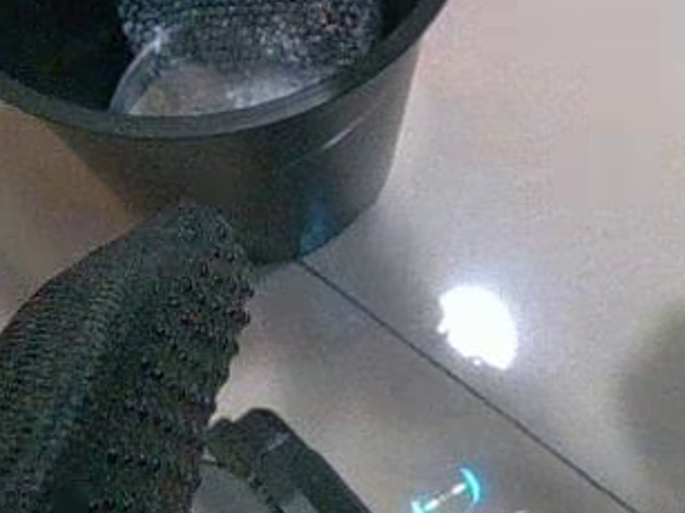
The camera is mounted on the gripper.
The real-world distance between the spot at pixel (438, 313) and the spot at pixel (572, 83) is approximately 7.6 inches.
The depth of the spot at pixel (418, 346) is 22.9 inches.
Between the spot at pixel (99, 286) and the spot at pixel (505, 511), the object deeper in the scene is the spot at pixel (505, 511).
Measured from the camera, the spot at pixel (79, 502) is 2.7 inches away.
Going straight from the spot at pixel (418, 346) to the spot at pixel (79, 502) covers 20.4 inches.
The spot at pixel (505, 511) lies at a distance from the spot at pixel (99, 286) of about 20.1 inches.
The camera is separated from the spot at pixel (246, 72) by 22.2 inches.
The depth of the spot at pixel (572, 83) is 24.7 inches.
